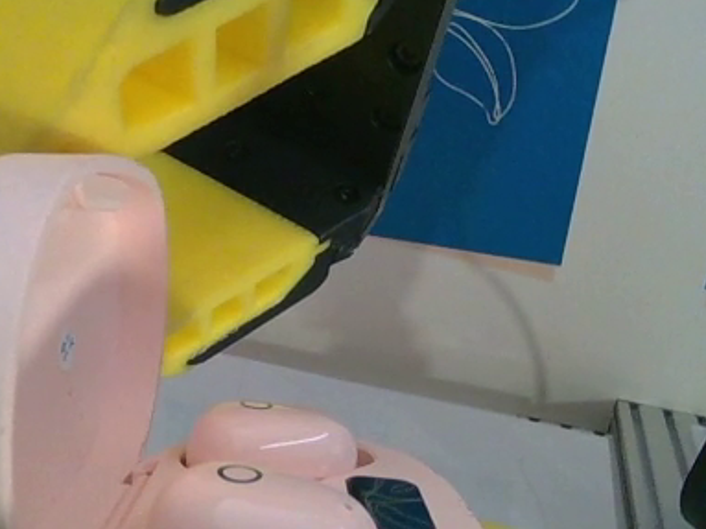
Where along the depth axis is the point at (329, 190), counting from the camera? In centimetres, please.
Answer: 15.7 cm
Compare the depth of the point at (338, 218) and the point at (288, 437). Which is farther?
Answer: The point at (338, 218)
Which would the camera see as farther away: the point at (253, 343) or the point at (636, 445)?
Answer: The point at (253, 343)
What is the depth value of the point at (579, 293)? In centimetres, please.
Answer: 70.9 cm
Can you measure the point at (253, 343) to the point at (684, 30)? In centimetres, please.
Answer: 50.7 cm
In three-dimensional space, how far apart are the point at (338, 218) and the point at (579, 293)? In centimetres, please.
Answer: 59.8 cm
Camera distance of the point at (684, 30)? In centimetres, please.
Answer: 62.4 cm
